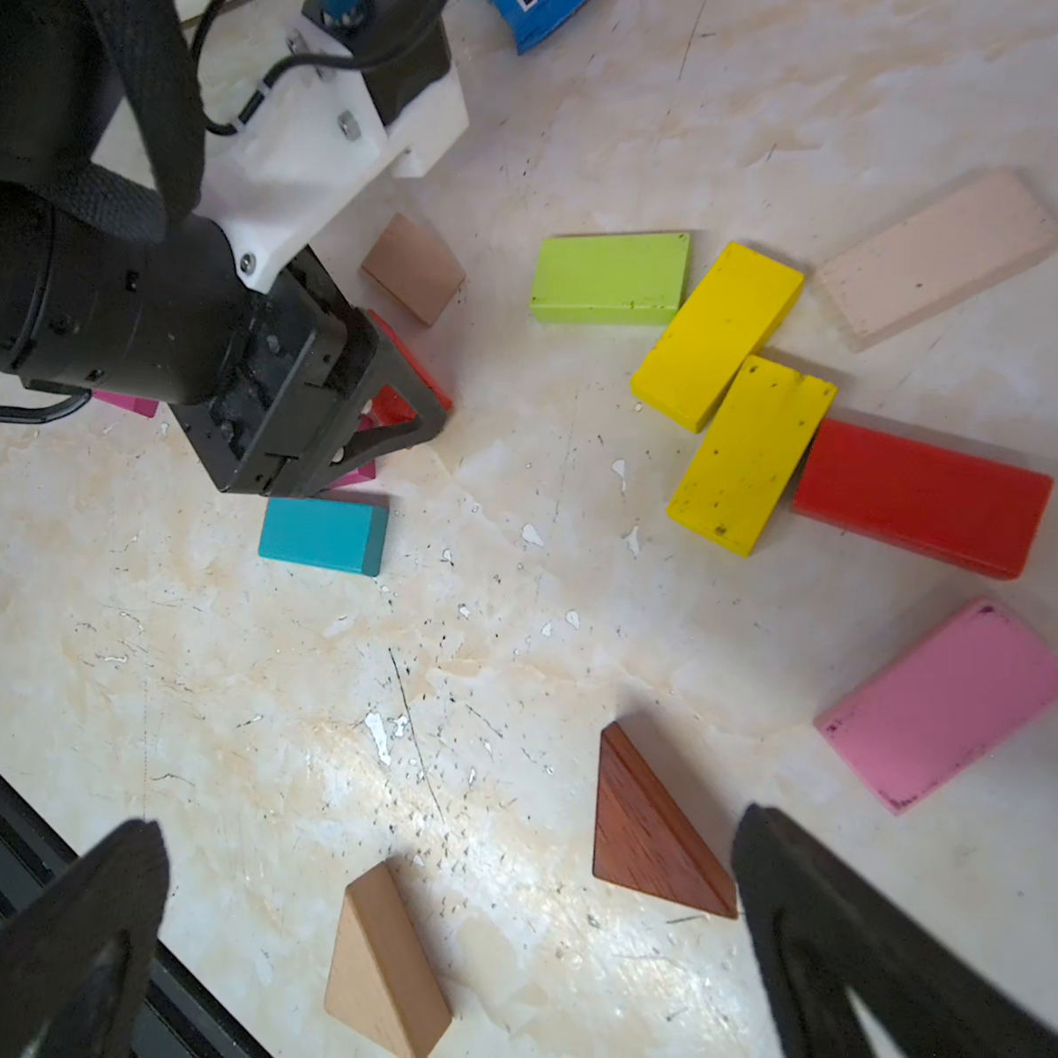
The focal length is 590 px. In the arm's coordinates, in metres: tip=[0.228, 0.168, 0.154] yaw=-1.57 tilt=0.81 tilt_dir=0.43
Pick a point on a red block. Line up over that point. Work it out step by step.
Red block: at (923, 497)
Going straight down, the gripper lands at: (590, 759)
Error right in the image ≈ 0.105 m
Error up in the image ≈ 0.075 m
Image right, in the arm's axes = (cos(yaw), sin(yaw)) = (cos(-1.57), sin(-1.57)) = (0.001, -1.000)
Image up, in the arm's axes = (-sin(yaw), cos(yaw)) = (1.000, 0.001)
Move = error right × image right + error up × image up = 0.105 × (0.001, -1.000) + 0.075 × (1.000, 0.001) = (0.075, -0.105) m
Goal = tip + move = (0.228, 0.168) + (0.075, -0.105) = (0.303, 0.063) m
Distance to move = √(0.075² + (-0.105)²) = 0.129 m
Lined up already (within 0.02 m)? 0.129 ≥ 0.02, so no
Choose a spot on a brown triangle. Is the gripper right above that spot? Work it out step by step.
Brown triangle: at (653, 853)
Going straight down, the gripper lands at: (590, 759)
Error right in the image ≈ 0.018 m
Error up in the image ≈ -0.025 m
Image right, in the arm's axes = (cos(yaw), sin(yaw)) = (cos(-1.57), sin(-1.57)) = (0.001, -1.000)
Image up, in the arm's axes = (-sin(yaw), cos(yaw)) = (1.000, 0.001)
Move = error right × image right + error up × image up = 0.018 × (0.001, -1.000) + (-0.025) × (1.000, 0.001) = (-0.025, -0.018) m
Goal = tip + move = (0.228, 0.168) + (-0.025, -0.018) = (0.203, 0.150) m
Distance to move = √((-0.025)² + (-0.018)²) = 0.031 m
Lined up (within 0.02 m)? 0.031 ≥ 0.02, so no
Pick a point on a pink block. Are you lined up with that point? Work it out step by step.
Pink block: at (941, 707)
Going straight down, the gripper lands at: (590, 759)
Error right in the image ≈ 0.100 m
Error up in the image ≈ 0.017 m
Image right, in the arm's axes = (cos(yaw), sin(yaw)) = (cos(-1.57), sin(-1.57)) = (0.001, -1.000)
Image up, in the arm's axes = (-sin(yaw), cos(yaw)) = (1.000, 0.001)
Move = error right × image right + error up × image up = 0.100 × (0.001, -1.000) + 0.017 × (1.000, 0.001) = (0.017, -0.100) m
Goal = tip + move = (0.228, 0.168) + (0.017, -0.100) = (0.245, 0.068) m
Distance to move = √(0.017² + (-0.100)²) = 0.101 m
Lined up (within 0.02 m)? 0.101 ≥ 0.02, so no
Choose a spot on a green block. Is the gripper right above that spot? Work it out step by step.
Green block: at (606, 277)
Going straight down, the gripper lands at: (590, 759)
Error right in the image ≈ 0.014 m
Error up in the image ≈ 0.170 m
Image right, in the arm's axes = (cos(yaw), sin(yaw)) = (cos(-1.57), sin(-1.57)) = (0.001, -1.000)
Image up, in the arm's axes = (-sin(yaw), cos(yaw)) = (1.000, 0.001)
Move = error right × image right + error up × image up = 0.014 × (0.001, -1.000) + 0.170 × (1.000, 0.001) = (0.170, -0.014) m
Goal = tip + move = (0.228, 0.168) + (0.170, -0.014) = (0.398, 0.154) m
Distance to move = √(0.170² + (-0.014)²) = 0.171 m
Lined up (within 0.02 m)? 0.171 ≥ 0.02, so no
